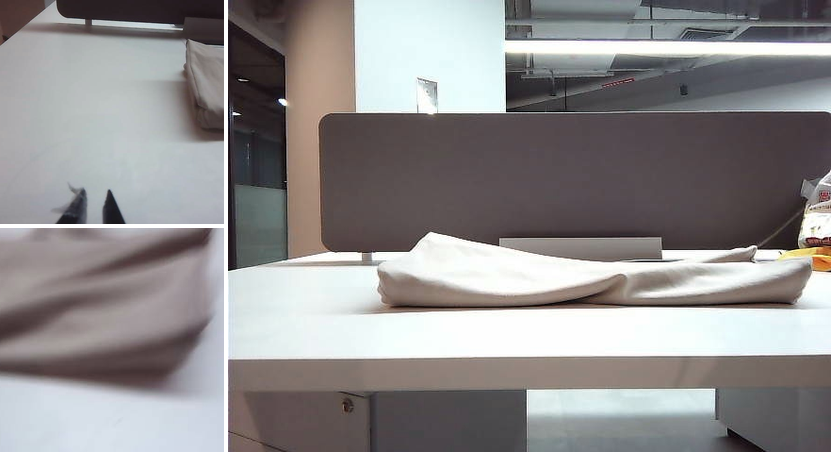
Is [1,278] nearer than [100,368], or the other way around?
[100,368]

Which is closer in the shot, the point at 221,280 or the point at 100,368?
the point at 100,368

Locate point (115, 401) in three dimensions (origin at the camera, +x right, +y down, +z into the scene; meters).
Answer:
(0.003, 0.048, 0.320)

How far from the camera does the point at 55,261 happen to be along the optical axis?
44.7 centimetres

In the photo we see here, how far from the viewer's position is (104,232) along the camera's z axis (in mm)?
542

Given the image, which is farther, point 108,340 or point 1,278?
point 1,278

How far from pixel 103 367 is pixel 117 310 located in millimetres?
58

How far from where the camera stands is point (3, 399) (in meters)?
0.328

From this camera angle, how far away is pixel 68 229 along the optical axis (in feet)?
1.702

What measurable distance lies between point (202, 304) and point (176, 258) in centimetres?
9.1

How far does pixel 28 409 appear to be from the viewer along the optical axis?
12.51 inches

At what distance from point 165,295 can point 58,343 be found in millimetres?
99

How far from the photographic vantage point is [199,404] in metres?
0.314

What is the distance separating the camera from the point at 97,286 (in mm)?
376

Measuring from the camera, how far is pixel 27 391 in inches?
13.10

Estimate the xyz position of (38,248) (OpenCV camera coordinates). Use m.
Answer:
(-0.083, -0.103, 0.467)

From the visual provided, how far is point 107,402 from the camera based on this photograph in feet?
1.049

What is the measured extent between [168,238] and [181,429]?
19.8 centimetres

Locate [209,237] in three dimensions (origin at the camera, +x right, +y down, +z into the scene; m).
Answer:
(0.093, -0.098, 0.422)

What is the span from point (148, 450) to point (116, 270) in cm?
19.4

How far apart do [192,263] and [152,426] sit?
16.4cm
